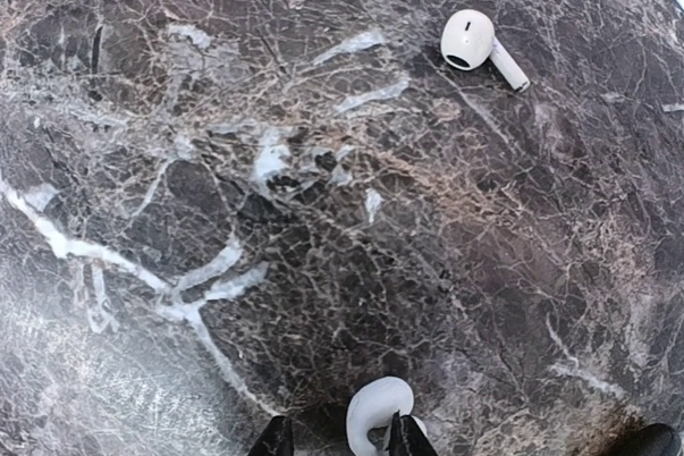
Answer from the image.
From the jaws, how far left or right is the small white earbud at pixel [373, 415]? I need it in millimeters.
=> Right: 9 millimeters
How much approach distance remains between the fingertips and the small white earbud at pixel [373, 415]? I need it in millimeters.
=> 9 millimeters
